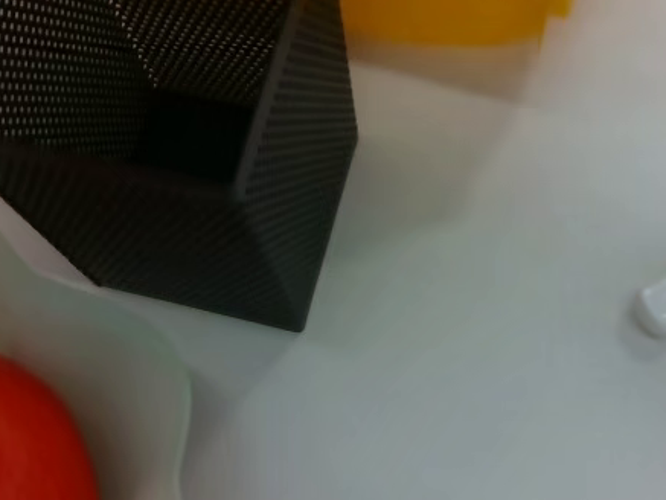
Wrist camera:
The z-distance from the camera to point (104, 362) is 244 millimeters.
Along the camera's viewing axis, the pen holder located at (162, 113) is 321 millimeters out.
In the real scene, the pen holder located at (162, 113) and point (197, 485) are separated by 127 millimeters, point to point.
